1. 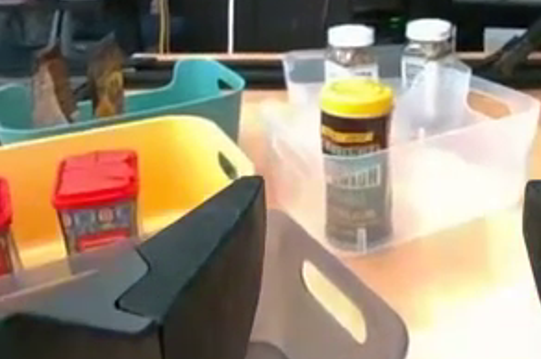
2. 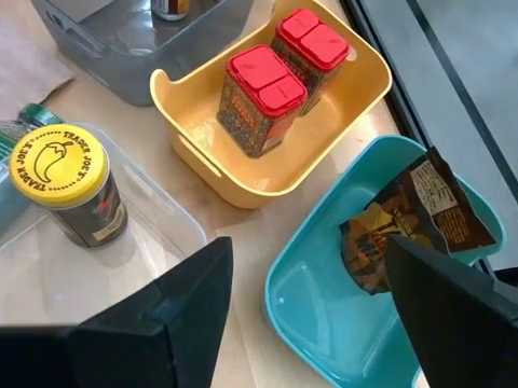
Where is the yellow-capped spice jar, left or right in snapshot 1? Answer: Right.
